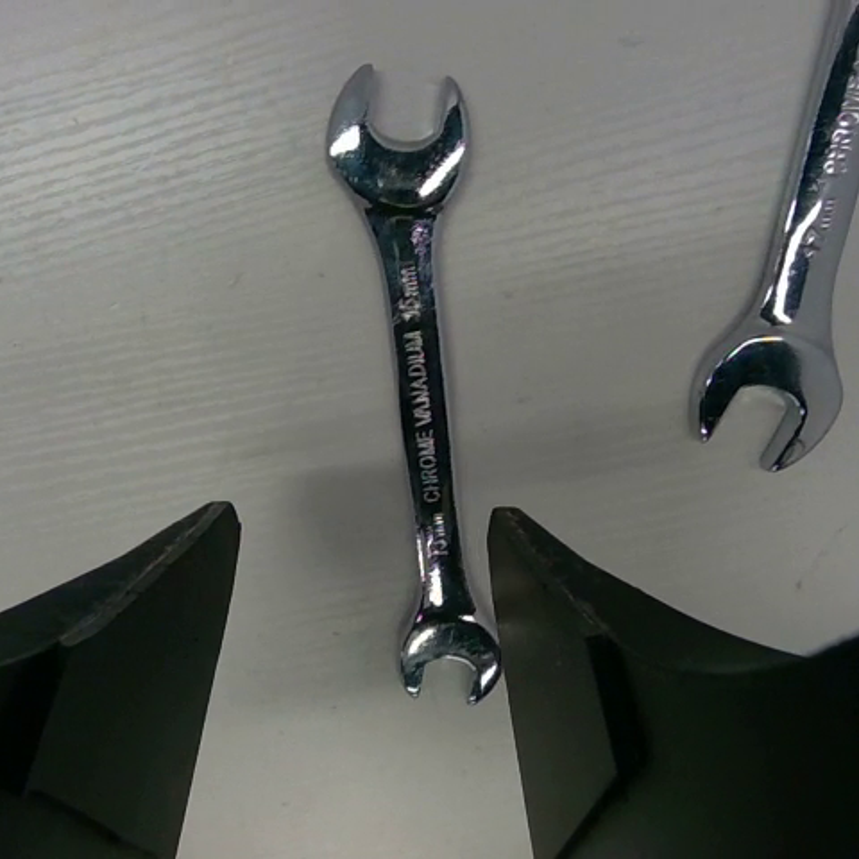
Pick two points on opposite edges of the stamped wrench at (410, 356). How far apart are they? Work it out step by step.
Actual span ≈ 12.8 cm
Endpoints: (397, 142), (429, 663)
Apparent span = sqrt((429 - 397)^2 + (663 - 142)^2) = 522 px
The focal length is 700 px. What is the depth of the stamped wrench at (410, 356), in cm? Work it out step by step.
Distance from the camera = focal length * actual span / apparent span = 700 * 12.8 / 522 = 17.2 cm
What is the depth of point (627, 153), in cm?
15.2
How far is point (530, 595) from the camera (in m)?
0.106
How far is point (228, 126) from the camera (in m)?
0.151
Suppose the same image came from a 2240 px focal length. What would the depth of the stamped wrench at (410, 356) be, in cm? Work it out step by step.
Distance from the camera = focal length * actual span / apparent span = 2240 * 12.8 / 522 = 54.9 cm
